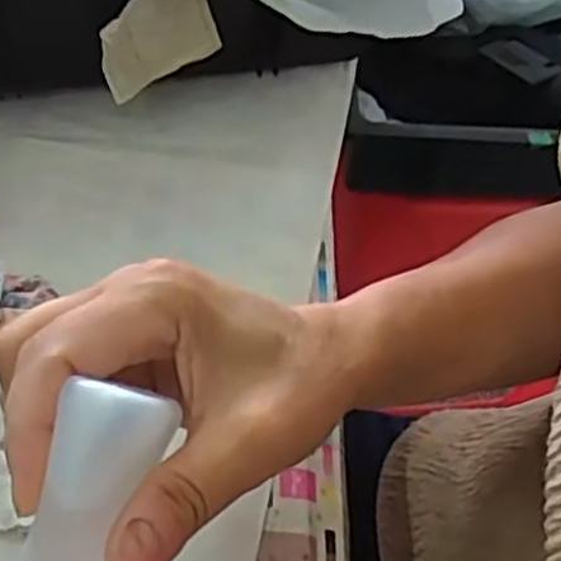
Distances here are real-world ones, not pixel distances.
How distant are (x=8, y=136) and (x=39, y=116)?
0.88 inches

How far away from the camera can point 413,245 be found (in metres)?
0.799

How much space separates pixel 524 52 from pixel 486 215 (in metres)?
0.155

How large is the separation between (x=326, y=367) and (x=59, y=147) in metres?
0.256

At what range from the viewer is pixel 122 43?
0.440 metres

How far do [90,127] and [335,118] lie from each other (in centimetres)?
14.2

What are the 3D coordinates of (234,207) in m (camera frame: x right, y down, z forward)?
(-0.025, -0.039, 0.452)

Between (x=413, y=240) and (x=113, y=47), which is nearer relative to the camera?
(x=113, y=47)

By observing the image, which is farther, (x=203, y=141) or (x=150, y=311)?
(x=203, y=141)

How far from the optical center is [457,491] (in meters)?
0.438

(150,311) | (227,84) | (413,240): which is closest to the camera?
(150,311)

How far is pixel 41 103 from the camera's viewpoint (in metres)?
0.483

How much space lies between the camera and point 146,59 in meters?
0.455

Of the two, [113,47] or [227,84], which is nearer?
[113,47]

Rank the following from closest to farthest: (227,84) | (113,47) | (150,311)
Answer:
1. (150,311)
2. (113,47)
3. (227,84)

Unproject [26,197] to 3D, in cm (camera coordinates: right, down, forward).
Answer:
(-13.3, -4.4, 43.8)

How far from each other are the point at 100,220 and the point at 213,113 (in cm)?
10.7

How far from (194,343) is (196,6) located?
259 mm

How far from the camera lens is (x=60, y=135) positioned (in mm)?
472

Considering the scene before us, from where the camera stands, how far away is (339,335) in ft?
0.946

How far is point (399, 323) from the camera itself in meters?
0.312

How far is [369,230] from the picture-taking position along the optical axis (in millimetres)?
791

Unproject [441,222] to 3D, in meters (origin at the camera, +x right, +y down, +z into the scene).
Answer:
(0.144, -0.052, 0.795)
